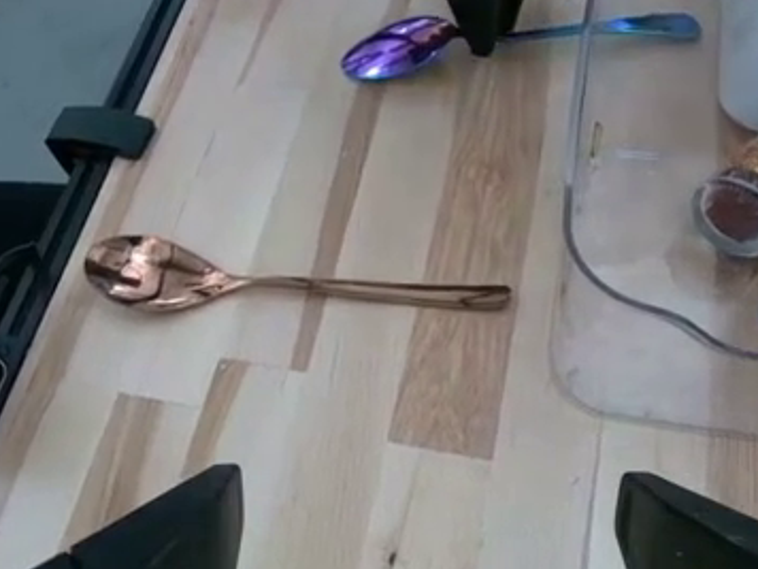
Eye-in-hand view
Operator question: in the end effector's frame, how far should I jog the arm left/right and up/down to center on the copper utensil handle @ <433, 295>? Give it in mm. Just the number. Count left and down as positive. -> -19, 22
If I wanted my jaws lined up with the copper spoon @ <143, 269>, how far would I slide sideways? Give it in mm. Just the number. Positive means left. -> 120
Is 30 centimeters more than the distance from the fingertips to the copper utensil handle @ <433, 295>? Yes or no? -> Yes
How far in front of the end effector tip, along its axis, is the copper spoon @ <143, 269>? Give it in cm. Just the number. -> 23.5
